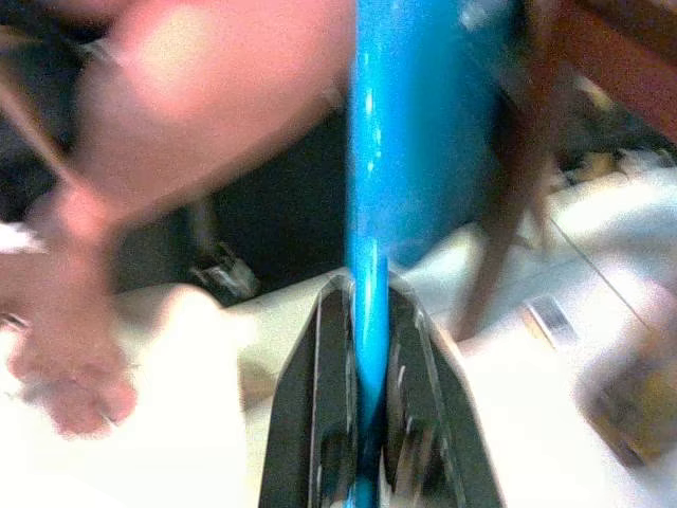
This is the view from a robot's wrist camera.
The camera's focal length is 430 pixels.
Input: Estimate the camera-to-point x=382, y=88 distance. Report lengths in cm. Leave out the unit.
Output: 8.8
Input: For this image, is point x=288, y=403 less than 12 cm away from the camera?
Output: Yes
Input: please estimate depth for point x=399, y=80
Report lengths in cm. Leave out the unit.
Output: 8.9
